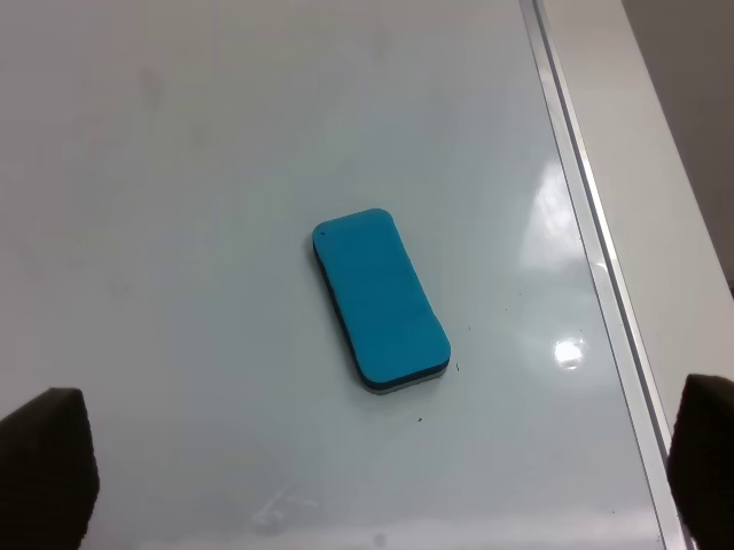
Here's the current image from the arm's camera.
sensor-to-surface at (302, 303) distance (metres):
0.40
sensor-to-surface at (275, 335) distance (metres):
0.39
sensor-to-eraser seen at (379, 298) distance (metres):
0.39
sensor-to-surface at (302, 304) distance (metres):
0.40
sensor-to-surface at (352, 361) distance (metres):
0.38
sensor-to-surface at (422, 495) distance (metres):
0.34
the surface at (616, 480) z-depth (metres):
0.35
